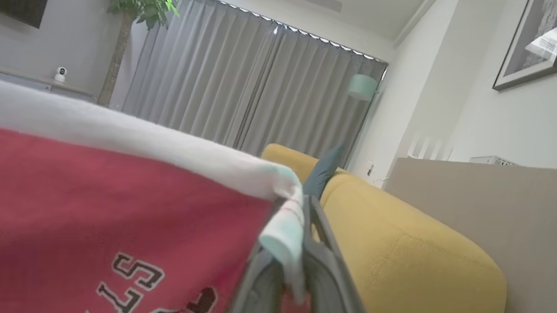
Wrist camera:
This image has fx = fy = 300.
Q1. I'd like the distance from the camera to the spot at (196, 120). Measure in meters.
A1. Its depth is about 4.02 meters.

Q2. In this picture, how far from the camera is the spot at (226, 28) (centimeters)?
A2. Maybe 399 centimeters.

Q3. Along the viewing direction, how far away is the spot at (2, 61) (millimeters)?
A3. Roughly 2354 millimeters.

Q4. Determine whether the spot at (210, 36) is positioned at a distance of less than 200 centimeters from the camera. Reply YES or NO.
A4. NO

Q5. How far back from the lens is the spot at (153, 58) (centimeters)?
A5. Its depth is about 406 centimeters.

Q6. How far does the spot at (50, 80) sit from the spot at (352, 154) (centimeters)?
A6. About 310 centimeters, straight-line.

